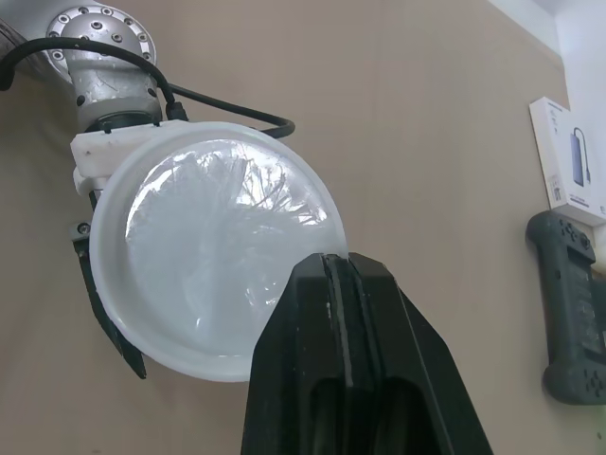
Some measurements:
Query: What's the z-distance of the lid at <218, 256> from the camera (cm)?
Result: 10.6 centimeters
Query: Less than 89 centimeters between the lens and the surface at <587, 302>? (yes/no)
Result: Yes
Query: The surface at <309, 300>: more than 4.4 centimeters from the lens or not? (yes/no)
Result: Yes
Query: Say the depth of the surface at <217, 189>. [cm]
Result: 10.7 centimeters
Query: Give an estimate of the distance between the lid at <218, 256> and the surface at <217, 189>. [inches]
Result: 0.8 inches
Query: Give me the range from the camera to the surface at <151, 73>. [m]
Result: 0.223 meters
